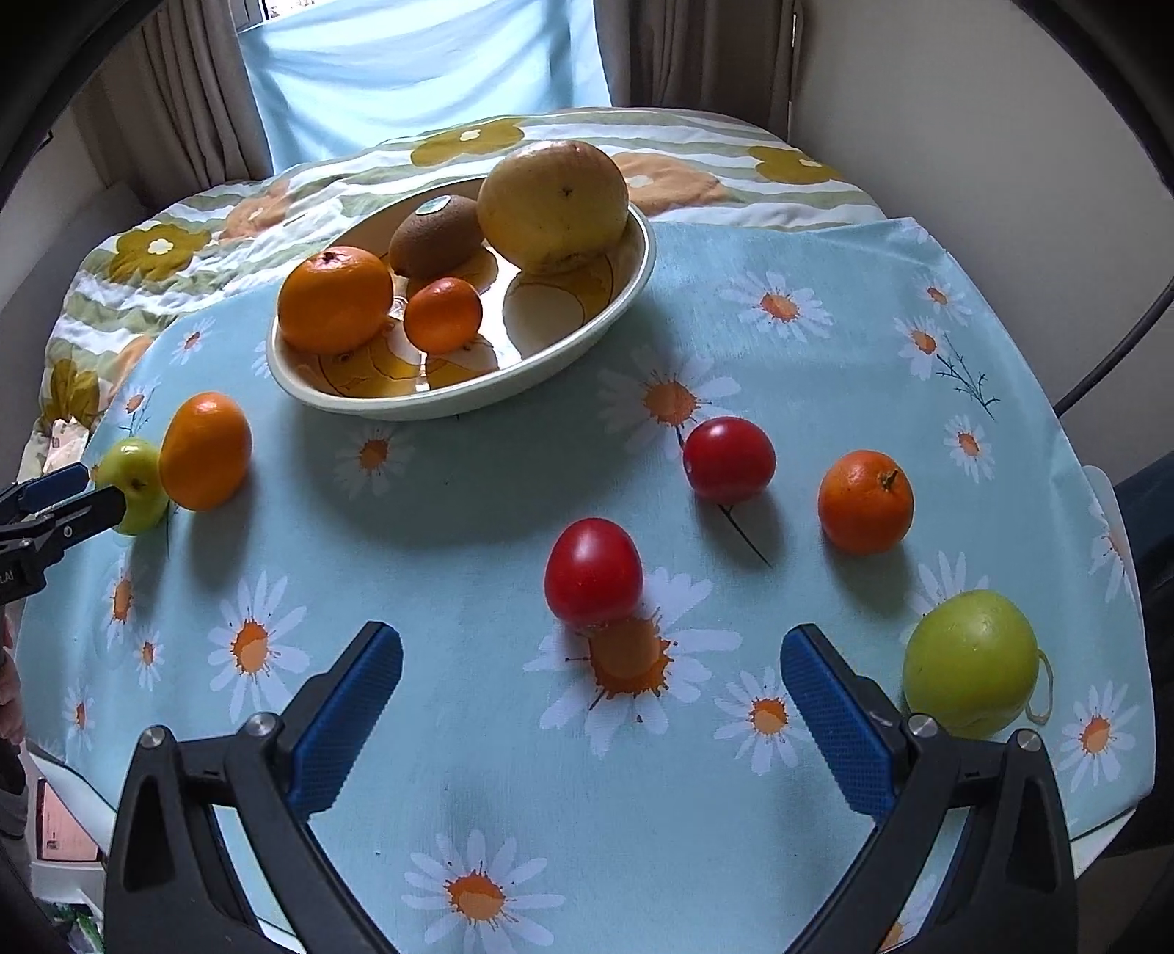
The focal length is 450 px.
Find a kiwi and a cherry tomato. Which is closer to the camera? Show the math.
Kiwi: pixel (438, 236), depth ≈ 19.7 cm
Cherry tomato: pixel (593, 584), depth ≈ 12.6 cm
Compare the depths: 12.6 < 19.7
Answer: cherry tomato
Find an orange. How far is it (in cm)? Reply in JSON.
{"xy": [336, 299], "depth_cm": 16.1}
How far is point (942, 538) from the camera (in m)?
0.15
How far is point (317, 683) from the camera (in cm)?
7.7
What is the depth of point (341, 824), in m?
0.11
